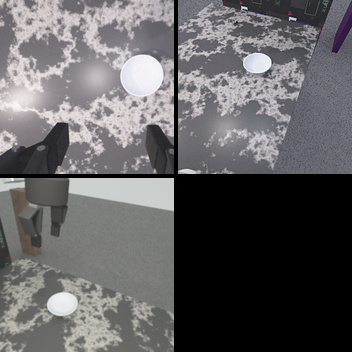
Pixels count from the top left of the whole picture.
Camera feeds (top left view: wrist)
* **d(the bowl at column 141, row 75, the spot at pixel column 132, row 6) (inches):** 7.0
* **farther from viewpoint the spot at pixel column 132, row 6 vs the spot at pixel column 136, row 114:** spot at pixel column 136, row 114
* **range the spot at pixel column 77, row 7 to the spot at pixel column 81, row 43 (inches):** 3.6
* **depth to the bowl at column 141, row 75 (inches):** 15.7
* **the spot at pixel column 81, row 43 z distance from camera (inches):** 16.6
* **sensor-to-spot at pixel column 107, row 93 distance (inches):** 17.2
